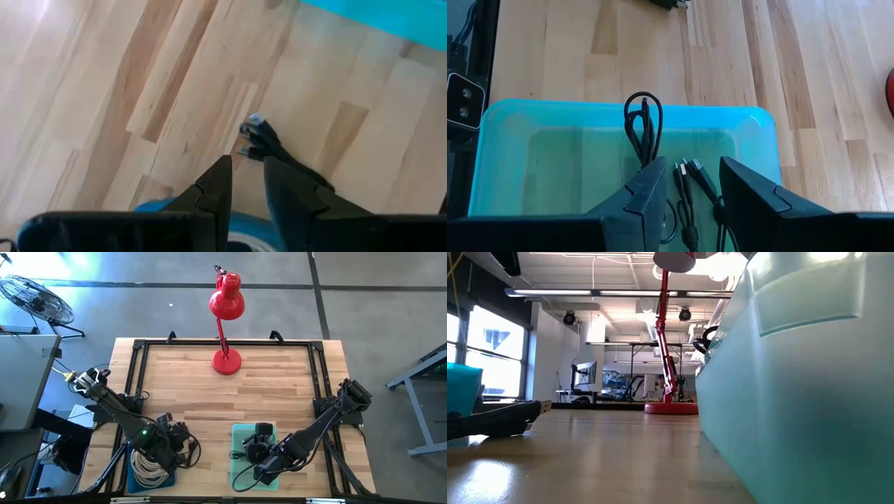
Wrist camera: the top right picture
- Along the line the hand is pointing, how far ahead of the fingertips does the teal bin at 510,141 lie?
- The teal bin at 510,141 is 9.5 cm ahead.
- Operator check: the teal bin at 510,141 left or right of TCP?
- From what I can see, left.
